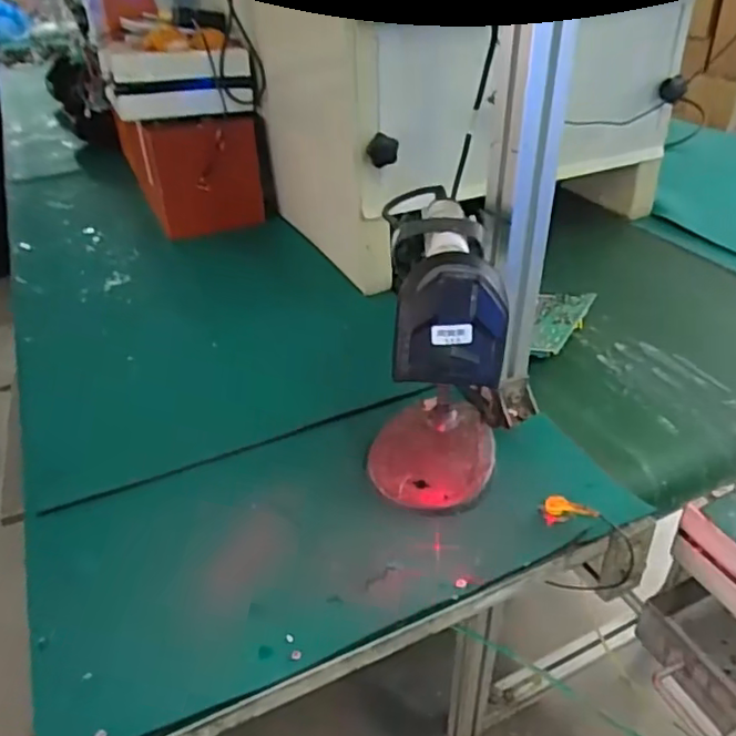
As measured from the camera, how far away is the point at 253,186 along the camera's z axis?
101.1 cm

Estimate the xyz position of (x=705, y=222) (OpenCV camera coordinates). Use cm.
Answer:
(49.1, -21.2, 95.3)

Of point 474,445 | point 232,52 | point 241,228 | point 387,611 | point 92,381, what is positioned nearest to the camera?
point 387,611

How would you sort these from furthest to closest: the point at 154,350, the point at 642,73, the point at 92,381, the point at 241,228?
the point at 241,228 > the point at 642,73 > the point at 154,350 > the point at 92,381

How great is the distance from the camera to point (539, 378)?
0.67 meters

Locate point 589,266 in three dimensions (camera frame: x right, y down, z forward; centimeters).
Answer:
(31.9, -14.6, 94.5)

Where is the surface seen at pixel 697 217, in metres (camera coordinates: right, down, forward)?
(0.484, -0.221, 0.962)

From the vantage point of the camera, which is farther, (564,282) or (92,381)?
(564,282)

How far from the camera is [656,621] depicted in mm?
527

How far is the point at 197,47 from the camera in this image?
3.110ft

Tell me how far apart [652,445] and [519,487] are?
0.14 m

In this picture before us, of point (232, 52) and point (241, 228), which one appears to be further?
point (241, 228)

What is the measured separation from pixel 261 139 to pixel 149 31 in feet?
0.69

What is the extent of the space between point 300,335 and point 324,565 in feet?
1.19

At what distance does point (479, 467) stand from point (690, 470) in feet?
0.62

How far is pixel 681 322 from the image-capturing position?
83.3cm

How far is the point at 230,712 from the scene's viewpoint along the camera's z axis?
1.326ft

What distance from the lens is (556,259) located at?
0.96 metres

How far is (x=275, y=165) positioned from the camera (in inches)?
39.66

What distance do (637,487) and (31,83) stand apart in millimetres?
2363

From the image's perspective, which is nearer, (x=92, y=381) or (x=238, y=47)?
(x=92, y=381)

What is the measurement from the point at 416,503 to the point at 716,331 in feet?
1.64

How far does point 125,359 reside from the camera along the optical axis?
0.68 meters
